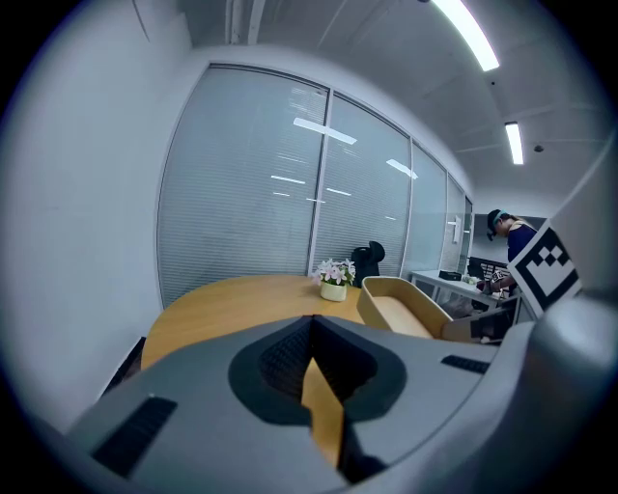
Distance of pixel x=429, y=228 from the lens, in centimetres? about 154.5cm
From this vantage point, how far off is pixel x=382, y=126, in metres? about 1.106m
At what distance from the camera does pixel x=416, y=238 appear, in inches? about 57.6in
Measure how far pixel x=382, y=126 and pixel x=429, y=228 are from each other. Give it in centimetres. about 131.5cm
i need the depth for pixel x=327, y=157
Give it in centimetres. about 97.3cm
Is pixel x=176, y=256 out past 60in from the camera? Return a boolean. false
